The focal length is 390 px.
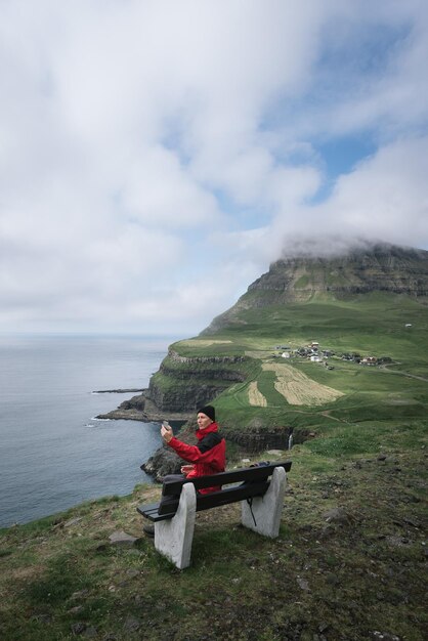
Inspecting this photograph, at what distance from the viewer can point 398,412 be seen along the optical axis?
61.2 m

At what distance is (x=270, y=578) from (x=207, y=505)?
186cm

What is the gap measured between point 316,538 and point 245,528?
67.6 inches

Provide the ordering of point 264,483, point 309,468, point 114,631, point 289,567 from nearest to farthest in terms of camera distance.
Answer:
point 114,631 → point 289,567 → point 264,483 → point 309,468

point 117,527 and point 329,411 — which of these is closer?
point 117,527

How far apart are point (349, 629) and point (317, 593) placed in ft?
2.82

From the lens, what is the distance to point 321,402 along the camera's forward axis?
2923 inches

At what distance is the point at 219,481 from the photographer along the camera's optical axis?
8414 mm

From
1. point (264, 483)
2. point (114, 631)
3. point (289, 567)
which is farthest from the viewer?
point (264, 483)

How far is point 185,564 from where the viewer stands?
7691 millimetres

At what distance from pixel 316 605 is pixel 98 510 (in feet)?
26.5

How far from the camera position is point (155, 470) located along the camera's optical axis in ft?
218

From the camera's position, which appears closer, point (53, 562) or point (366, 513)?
point (53, 562)

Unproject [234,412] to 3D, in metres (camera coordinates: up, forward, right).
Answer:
(-18.57, 79.75, 4.25)

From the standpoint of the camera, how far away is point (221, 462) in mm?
8773

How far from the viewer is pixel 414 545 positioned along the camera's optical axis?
860 centimetres

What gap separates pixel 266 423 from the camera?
70.4 metres

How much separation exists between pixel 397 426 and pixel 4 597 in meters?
21.2

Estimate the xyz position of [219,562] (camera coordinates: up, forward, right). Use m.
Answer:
(-4.83, 7.84, 0.11)

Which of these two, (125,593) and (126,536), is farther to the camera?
(126,536)

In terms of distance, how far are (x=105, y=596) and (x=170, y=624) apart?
151 cm

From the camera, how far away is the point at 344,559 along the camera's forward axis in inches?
314

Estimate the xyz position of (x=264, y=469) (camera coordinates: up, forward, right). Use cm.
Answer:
(-347, 918, 118)
